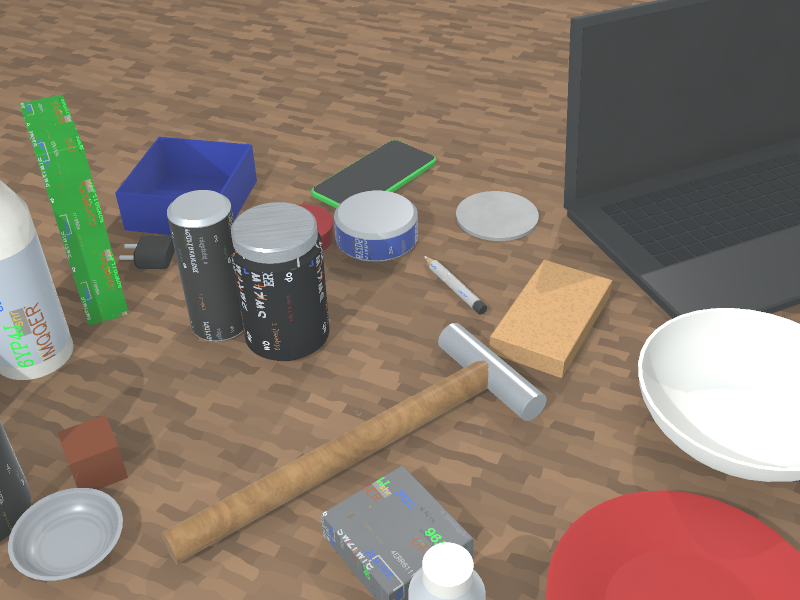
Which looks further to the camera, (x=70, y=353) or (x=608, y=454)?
(x=70, y=353)

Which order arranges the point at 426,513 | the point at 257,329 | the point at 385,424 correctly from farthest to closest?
the point at 257,329 → the point at 385,424 → the point at 426,513

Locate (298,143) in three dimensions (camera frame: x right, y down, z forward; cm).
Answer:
(-12.2, -18.8, 109.9)

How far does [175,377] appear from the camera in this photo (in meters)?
0.794

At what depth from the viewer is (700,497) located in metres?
0.663

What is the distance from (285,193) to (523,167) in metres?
0.274

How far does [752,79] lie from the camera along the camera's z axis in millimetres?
979

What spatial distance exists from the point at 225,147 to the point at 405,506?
51.9cm

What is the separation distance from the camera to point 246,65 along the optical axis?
1264 mm

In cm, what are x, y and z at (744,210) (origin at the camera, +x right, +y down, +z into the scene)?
(36.1, -9.4, 95.5)

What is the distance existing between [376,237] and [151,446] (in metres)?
0.298

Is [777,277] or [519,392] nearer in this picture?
[519,392]

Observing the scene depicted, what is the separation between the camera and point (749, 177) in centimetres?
100.2

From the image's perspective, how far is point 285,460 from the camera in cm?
72.1

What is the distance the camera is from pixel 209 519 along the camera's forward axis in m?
0.648

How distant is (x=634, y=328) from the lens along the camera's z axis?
0.834 metres

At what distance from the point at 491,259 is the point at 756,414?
0.969 feet

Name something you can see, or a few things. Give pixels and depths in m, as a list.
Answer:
- block (93,454): 0.680 m
- can (206,263): 0.767 m
